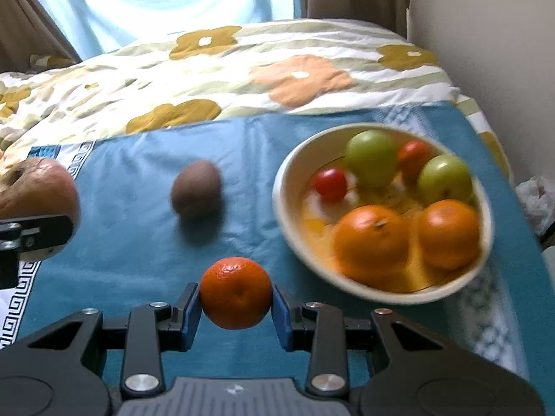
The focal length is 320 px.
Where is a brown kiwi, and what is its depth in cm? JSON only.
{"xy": [196, 189], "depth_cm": 28.0}
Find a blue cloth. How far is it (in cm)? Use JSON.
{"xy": [128, 252], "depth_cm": 28.6}
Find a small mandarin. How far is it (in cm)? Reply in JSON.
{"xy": [236, 293], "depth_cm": 12.5}
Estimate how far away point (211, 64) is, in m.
0.922
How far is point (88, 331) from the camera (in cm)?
7.5
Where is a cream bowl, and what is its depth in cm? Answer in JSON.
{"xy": [283, 210], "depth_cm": 24.6}
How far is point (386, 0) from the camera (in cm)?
105.3
